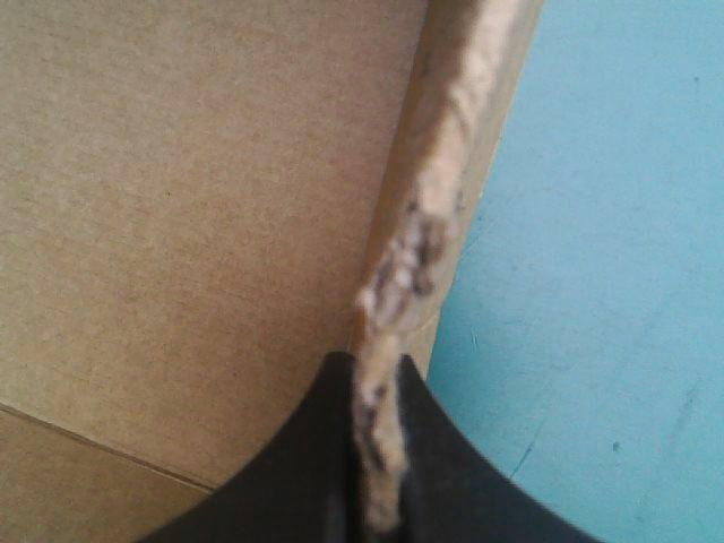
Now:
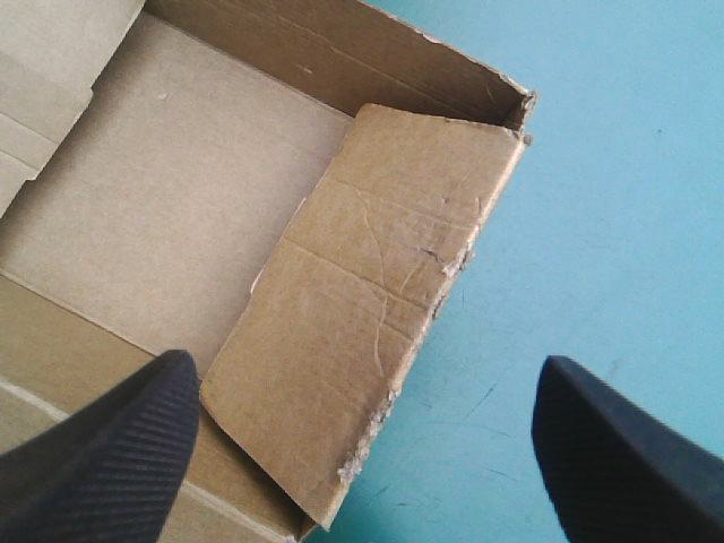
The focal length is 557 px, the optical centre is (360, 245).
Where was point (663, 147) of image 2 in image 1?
[703, 100]
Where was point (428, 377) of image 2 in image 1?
hidden
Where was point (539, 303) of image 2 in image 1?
[572, 330]
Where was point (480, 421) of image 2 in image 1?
hidden
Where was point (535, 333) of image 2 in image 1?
[574, 369]
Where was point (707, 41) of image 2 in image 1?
out of view
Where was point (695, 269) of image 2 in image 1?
out of view
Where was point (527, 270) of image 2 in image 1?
[550, 290]
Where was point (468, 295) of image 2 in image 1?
[480, 334]
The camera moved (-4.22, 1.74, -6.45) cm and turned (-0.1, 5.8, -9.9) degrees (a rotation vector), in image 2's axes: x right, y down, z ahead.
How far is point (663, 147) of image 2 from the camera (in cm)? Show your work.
In image 1: (703, 100)
Lens distortion: small
Corrected for the turn = (703, 100) rotated by (0.1, -5.8, 9.9) degrees = (648, 160)
Parallax in x = 648 - 663 = -15 px
Pixels from centre = 648 - 360 = 288 px
Depth = (focal length * move right - pixels from centre * move ahead) / parallax = (557 * (-4.22) - 288 * (-6.45)) / (-15) = (-2350.54 - (-1857.6)) / (-15) = -492.94 / (-15) = 32.9 cm
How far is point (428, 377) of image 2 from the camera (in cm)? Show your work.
In image 1: hidden, so can't triangulate
Estimated depth ~ 32.0 cm
